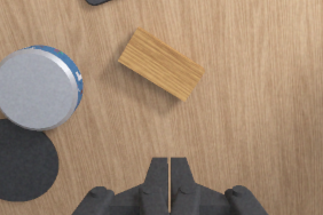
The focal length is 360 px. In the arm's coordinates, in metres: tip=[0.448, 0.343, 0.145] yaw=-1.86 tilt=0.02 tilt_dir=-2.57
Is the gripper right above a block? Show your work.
Block: pixel (162, 64)
Going straight down, the gripper lands at: (165, 67)
Gap right in the picture ≈ -0.003 m
Gap up in the picture ≈ 0.002 m
Picture right, in the arm's axes = (cos(yaw), sin(yaw)) = (cos(-1.86), sin(-1.86)) = (-0.285, -0.958)
Picture up, in the arm's axes = (-sin(yaw), cos(yaw)) = (0.958, -0.285)
Move = gap right · picture right + gap up · picture up = -0.003 · (-0.285, -0.958) + 0.002 · (0.958, -0.285) = (0.003, 0.002) m
Target = tip + move = (0.448, 0.343) + (0.003, 0.002) = (0.451, 0.345) m
Length of the move = √(0.003² + 0.002²) = 0.004 m
Lined up (within 0.02 m)? 0.004 < 0.02, so yes
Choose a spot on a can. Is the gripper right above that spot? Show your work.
Can: pixel (37, 87)
Going straight down, the gripper lands at: (165, 67)
Gap right in the picture ≈ -0.126 m
Gap up in the picture ≈ -0.017 m
Picture right, in the arm's axes = (cos(yaw), sin(yaw)) = (cos(-1.86), sin(-1.86)) = (-0.285, -0.958)
Picture up, in the arm's axes = (-sin(yaw), cos(yaw)) = (0.958, -0.285)
Move = gap right · picture right + gap up · picture up = -0.126 · (-0.285, -0.958) + (-0.017) · (0.958, -0.285) = (0.020, 0.126) m
Target = tip + move = (0.448, 0.343) + (0.020, 0.126) = (0.468, 0.469) m
Length of the move = √(0.020² + 0.126²) = 0.128 m
Lined up (within 0.02 m)? 0.128 ≥ 0.02, so no
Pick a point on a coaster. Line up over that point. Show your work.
Coaster: pixel (11, 161)
Going straight down, the gripper lands at: (165, 67)
Gap right in the picture ≈ -0.176 m
Gap up in the picture ≈ -0.112 m
Picture right, in the arm's axes = (cos(yaw), sin(yaw)) = (cos(-1.86), sin(-1.86)) = (-0.285, -0.958)
Picture up, in the arm's axes = (-sin(yaw), cos(yaw)) = (0.958, -0.285)
Move = gap right · picture right + gap up · picture up = -0.176 · (-0.285, -0.958) + (-0.112) · (0.958, -0.285) = (-0.057, 0.201) m
Target = tip + move = (0.448, 0.343) + (-0.057, 0.201) = (0.391, 0.544) m
Length of the move = √((-0.057)² + 0.201²) = 0.209 m
Lined up already (within 0.02 m)? 0.209 ≥ 0.02, so no
